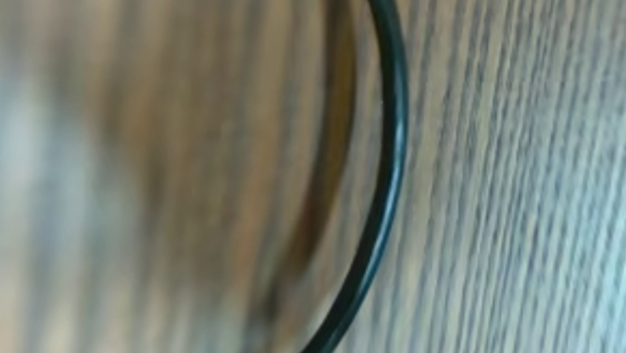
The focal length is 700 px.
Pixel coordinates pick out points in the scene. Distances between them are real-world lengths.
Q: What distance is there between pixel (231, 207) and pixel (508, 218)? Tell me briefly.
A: Best guess: 5.7 centimetres.
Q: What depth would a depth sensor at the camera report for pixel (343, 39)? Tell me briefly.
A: 13.2 centimetres, roughly.
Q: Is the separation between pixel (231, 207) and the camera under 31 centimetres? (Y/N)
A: Y
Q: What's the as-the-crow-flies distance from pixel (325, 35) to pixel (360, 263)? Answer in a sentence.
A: They're about 4.6 centimetres apart.
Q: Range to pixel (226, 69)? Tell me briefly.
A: Somewhere near 13.2 centimetres.
